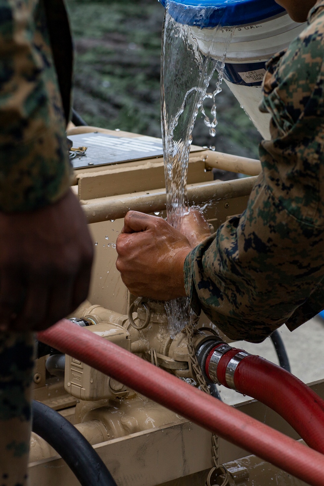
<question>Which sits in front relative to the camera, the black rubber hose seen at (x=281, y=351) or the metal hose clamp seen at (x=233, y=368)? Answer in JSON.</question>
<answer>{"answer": "metal hose clamp"}</answer>
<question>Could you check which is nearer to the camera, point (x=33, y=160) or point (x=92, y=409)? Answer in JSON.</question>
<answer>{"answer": "point (x=33, y=160)"}</answer>
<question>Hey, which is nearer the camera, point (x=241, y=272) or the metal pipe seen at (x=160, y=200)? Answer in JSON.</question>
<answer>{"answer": "point (x=241, y=272)"}</answer>
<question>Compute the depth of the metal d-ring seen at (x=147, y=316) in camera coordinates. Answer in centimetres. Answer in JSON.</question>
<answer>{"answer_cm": 150}</answer>
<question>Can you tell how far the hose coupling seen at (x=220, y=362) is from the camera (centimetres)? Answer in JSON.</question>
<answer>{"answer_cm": 138}</answer>
